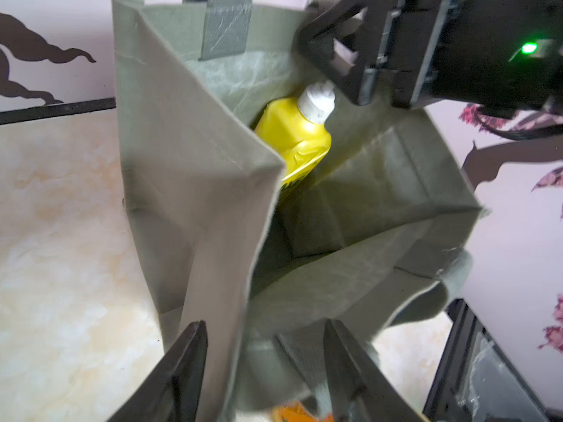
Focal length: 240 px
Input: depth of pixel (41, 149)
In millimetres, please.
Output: 300mm
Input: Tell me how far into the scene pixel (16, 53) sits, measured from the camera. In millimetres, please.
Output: 280mm
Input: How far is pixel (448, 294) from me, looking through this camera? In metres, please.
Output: 0.148m
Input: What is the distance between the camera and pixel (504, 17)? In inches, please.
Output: 5.2in
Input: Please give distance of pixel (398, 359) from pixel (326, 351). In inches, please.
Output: 18.8in
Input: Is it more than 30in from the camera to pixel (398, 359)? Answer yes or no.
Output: no
